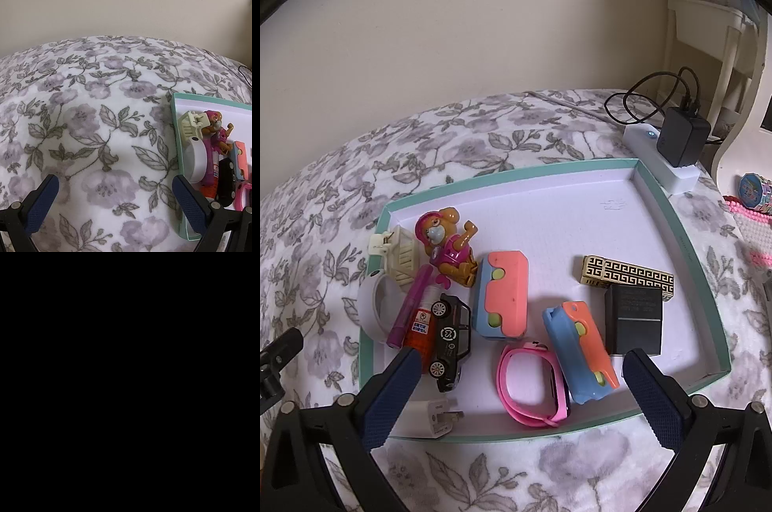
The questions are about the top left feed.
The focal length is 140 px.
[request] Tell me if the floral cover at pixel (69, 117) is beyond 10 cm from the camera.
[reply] Yes
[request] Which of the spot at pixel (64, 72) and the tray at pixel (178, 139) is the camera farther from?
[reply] Looks like the spot at pixel (64, 72).
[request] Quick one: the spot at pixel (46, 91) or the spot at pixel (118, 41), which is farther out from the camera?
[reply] I think the spot at pixel (118, 41).
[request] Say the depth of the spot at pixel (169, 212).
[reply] 15.8 cm.
